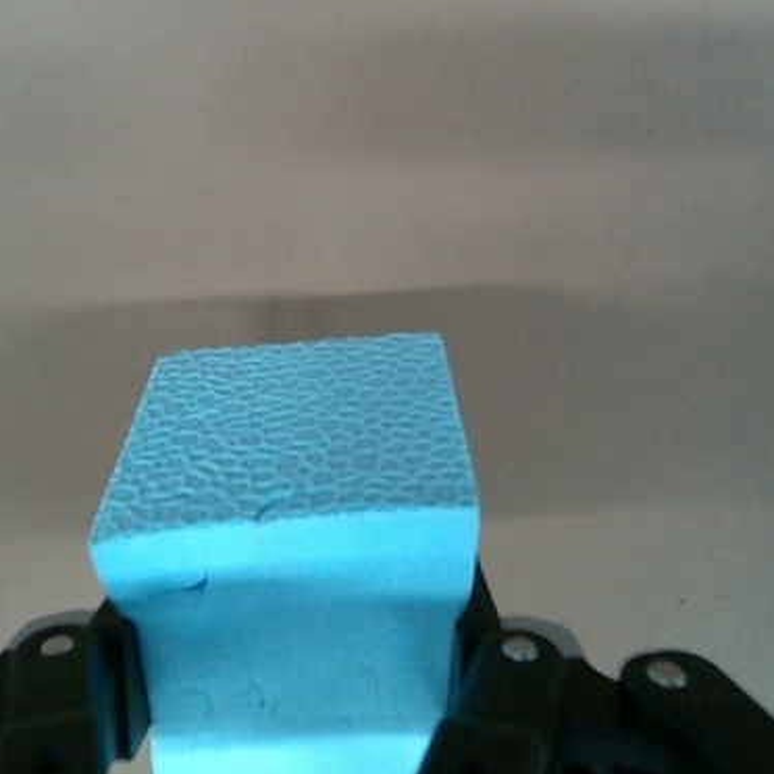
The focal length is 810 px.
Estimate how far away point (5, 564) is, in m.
0.248
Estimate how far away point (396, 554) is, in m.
0.117
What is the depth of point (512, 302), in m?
0.220
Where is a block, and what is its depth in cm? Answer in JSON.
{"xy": [284, 539], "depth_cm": 11.6}
